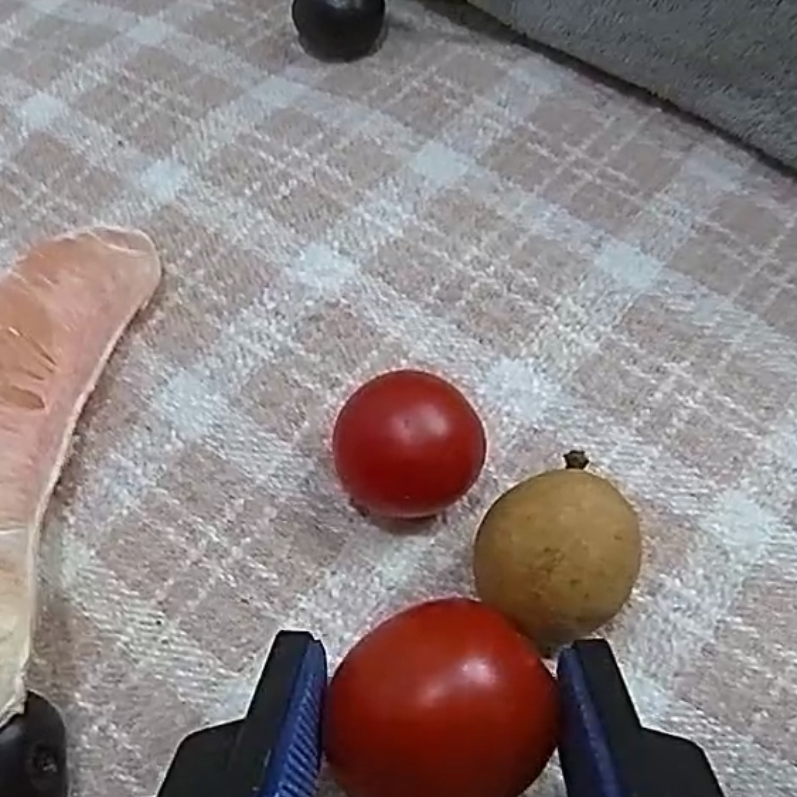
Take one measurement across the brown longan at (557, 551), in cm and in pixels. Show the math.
Physical span ~ 2.5 cm
Opposite edges: (501, 495), (619, 613)
Span in the image = sqrt((619 - 501)**2 + (613 - 495)**2) = 167 px
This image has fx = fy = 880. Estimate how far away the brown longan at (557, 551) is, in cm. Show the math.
Depth = focal length * physical span / span in the image = 880 * 2.5 / 167 = 13.2 cm
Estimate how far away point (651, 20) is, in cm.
17.8
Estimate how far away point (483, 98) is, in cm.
19.6
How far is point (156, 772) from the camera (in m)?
0.135
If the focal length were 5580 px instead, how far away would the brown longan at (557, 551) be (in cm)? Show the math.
Depth = focal length * physical span / span in the image = 5580 * 2.5 / 167 = 83.5 cm
